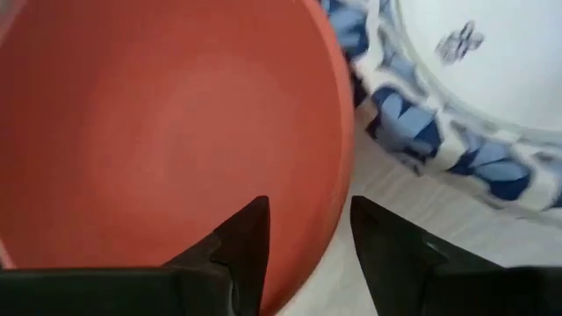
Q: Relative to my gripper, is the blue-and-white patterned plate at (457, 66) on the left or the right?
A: Right.
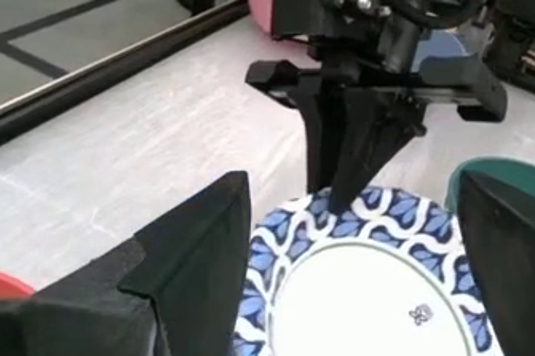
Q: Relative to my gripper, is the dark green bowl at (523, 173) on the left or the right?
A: Right.
